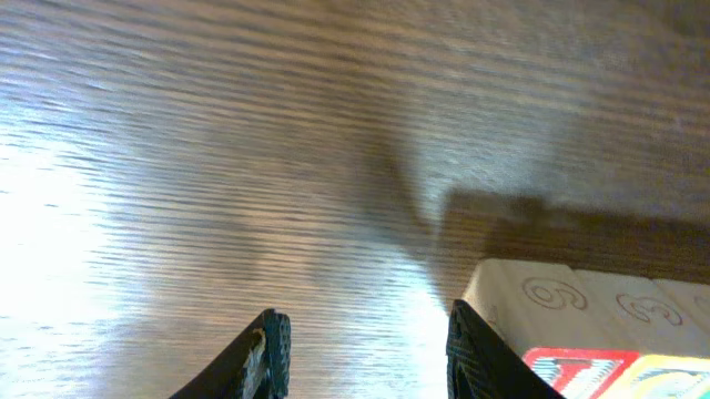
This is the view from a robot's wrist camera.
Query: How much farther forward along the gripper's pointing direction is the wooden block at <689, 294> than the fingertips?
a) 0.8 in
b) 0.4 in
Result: a)
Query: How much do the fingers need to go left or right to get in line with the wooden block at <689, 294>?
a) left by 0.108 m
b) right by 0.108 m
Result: b)
